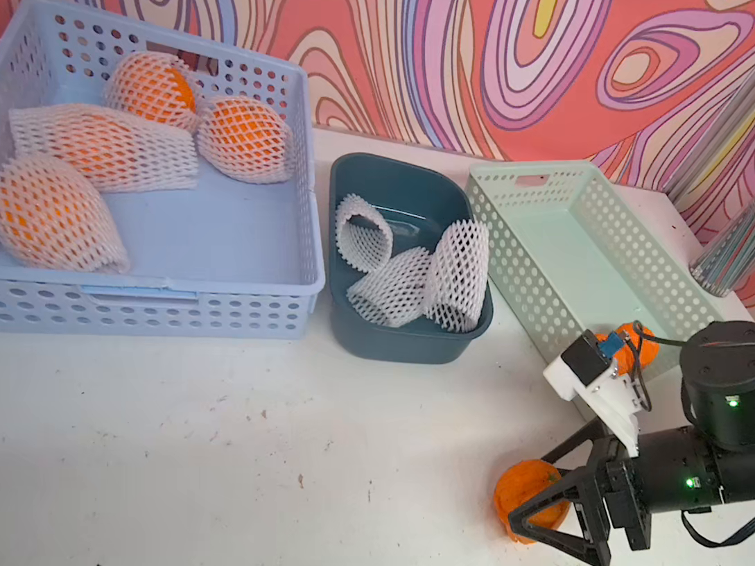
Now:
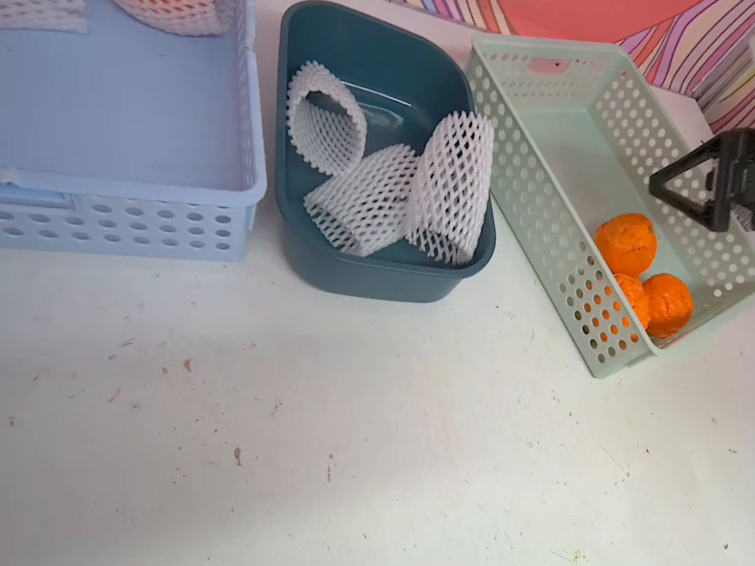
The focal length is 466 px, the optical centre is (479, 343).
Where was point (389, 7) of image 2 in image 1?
[407, 149]
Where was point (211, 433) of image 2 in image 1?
[282, 463]
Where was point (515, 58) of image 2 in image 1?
[504, 178]
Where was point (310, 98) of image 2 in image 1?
[352, 219]
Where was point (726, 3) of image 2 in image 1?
[677, 120]
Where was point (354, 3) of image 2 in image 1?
[381, 151]
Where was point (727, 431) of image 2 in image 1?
hidden
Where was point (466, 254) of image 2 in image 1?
[472, 321]
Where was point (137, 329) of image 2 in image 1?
[229, 389]
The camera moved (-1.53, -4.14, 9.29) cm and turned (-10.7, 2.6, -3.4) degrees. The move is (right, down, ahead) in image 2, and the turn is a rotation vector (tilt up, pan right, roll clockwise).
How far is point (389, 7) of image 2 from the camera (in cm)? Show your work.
In image 1: (407, 149)
Lens distortion: small, but non-square pixels can throw off triangulation
Depth by eye ~ 53.0 cm
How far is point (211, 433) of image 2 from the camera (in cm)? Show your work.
In image 1: (282, 463)
Lens distortion: small, but non-square pixels can throw off triangulation
Depth by eye ~ 28.6 cm
